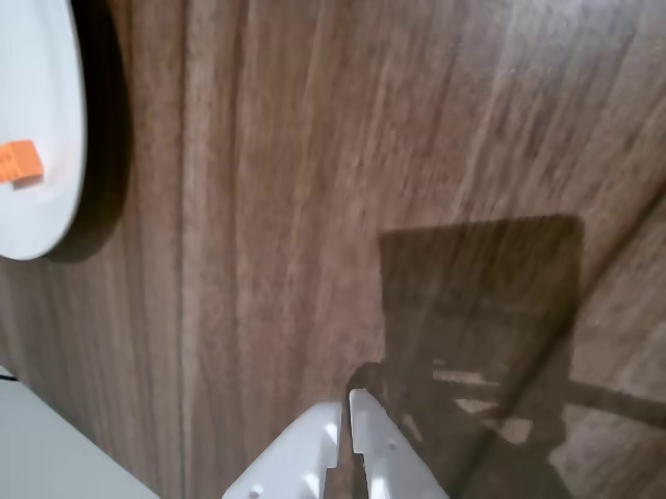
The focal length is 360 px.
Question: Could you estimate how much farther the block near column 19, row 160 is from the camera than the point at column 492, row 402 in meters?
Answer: Around 0.064 metres

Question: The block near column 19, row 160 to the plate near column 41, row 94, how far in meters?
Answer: Around 0.035 metres

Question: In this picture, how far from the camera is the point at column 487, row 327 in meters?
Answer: Around 0.110 metres

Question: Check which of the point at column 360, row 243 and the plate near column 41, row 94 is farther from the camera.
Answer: The plate near column 41, row 94

